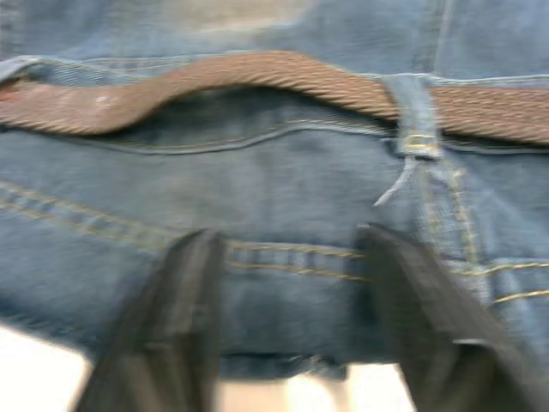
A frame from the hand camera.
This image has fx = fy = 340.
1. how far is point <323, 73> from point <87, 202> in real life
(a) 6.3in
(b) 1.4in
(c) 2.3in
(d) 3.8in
(d) 3.8in
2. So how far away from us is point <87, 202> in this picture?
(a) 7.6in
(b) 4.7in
(b) 4.7in
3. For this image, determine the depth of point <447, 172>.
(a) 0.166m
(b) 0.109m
(b) 0.109m
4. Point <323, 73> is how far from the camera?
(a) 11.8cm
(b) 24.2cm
(a) 11.8cm
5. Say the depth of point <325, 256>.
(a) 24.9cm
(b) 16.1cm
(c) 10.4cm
(c) 10.4cm
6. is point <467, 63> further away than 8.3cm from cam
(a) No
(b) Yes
(b) Yes
